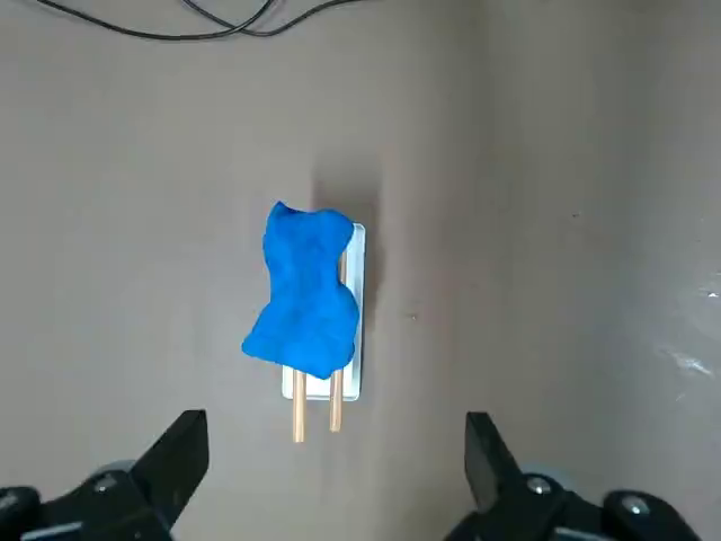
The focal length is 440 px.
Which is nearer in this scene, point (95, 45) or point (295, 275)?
point (295, 275)

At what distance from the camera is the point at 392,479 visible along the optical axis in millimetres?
608

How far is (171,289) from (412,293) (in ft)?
1.060

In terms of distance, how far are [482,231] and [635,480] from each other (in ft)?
1.361

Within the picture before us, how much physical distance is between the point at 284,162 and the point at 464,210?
9.63 inches

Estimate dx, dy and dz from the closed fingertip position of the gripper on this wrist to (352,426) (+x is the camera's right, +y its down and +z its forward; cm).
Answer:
(-0.6, 15.6, 44.5)

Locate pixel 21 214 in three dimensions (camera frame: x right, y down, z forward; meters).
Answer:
(-0.453, -0.083, 0.576)

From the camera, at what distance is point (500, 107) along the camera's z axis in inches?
22.28

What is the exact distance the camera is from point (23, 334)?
1.932 ft

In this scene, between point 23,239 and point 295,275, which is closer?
point 295,275

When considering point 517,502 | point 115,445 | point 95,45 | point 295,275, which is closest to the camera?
point 517,502

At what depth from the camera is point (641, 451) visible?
60.5 centimetres

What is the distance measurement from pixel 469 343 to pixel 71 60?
25.18 inches

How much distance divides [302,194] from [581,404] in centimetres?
47.6

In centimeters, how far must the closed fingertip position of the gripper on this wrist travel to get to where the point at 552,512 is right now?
8.4

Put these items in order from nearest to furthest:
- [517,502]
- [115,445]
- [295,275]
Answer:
1. [517,502]
2. [295,275]
3. [115,445]

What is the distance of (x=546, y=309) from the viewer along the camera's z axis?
588mm

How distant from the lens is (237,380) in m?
0.595

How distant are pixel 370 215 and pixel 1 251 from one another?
49.5 centimetres

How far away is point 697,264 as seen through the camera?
1.913 feet

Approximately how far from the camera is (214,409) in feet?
1.964

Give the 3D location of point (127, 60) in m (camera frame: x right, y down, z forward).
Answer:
(-0.304, -0.280, 0.560)

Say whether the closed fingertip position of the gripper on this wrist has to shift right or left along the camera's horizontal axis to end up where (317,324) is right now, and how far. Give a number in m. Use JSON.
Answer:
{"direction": "left", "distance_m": 0.035}

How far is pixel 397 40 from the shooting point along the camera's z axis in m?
0.559

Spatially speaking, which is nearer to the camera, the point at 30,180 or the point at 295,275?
the point at 295,275

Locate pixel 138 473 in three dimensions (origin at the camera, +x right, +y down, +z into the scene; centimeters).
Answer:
(-5.5, 4.9, 10.7)

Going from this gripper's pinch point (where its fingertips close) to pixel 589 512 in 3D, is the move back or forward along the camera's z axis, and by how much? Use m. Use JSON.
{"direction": "back", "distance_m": 0.062}
